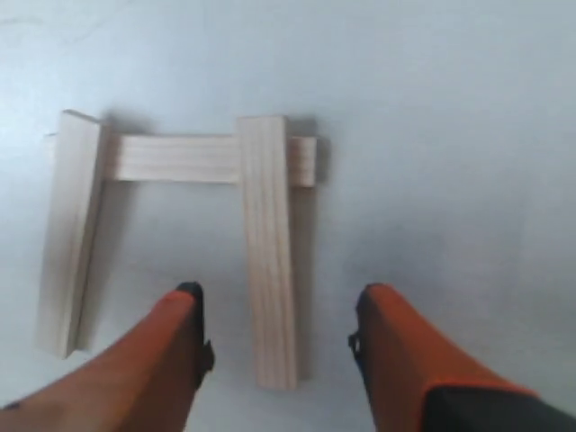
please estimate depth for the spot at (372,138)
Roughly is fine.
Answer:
16 centimetres or so.
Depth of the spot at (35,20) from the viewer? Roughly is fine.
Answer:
The camera is 18 centimetres from the spot at (35,20).
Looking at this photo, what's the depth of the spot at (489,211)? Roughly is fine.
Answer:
Looks like 16 centimetres.
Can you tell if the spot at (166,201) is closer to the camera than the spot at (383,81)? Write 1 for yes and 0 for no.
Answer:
0
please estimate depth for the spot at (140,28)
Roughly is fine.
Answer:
The depth is 17 centimetres.
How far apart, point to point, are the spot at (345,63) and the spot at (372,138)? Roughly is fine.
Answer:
Roughly 3 centimetres.
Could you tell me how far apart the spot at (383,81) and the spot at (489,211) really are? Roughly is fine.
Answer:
I get 6 centimetres.
